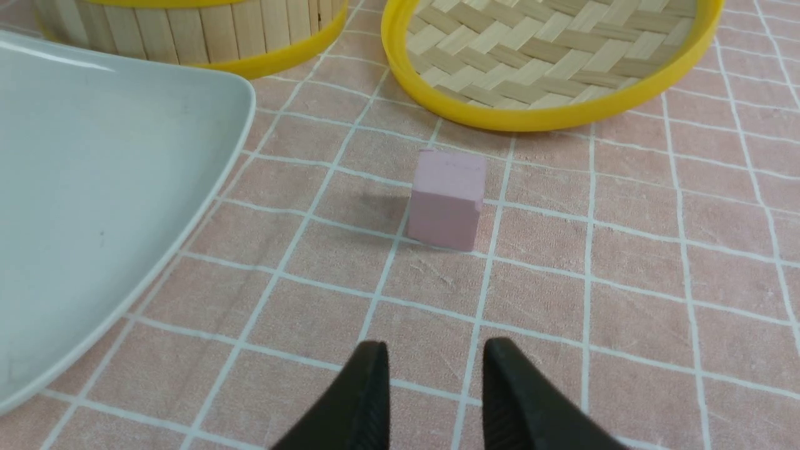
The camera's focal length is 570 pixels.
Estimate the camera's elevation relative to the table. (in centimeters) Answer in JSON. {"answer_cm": 20.8}
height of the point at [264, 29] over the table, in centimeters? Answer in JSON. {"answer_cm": 3.1}
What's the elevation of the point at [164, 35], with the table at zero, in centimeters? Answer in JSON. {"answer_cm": 3.3}
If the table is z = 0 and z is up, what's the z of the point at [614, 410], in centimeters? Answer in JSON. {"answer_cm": 0.0}
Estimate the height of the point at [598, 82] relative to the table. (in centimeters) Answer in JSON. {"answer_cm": 2.7}
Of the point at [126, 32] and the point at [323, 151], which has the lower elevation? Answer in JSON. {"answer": "point at [323, 151]"}
